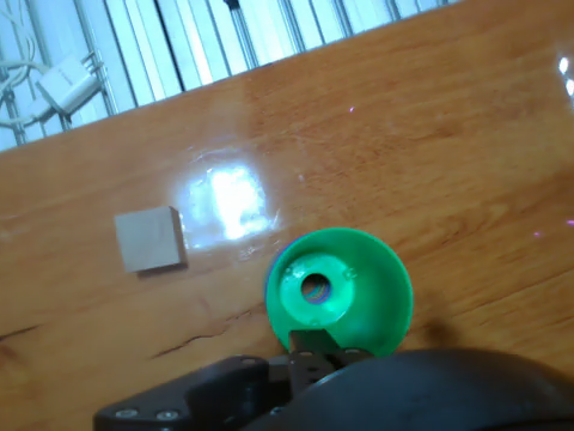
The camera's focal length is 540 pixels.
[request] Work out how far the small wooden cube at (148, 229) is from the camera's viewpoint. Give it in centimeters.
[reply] around 44.2 centimeters
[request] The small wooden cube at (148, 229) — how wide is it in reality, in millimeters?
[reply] around 51 millimeters
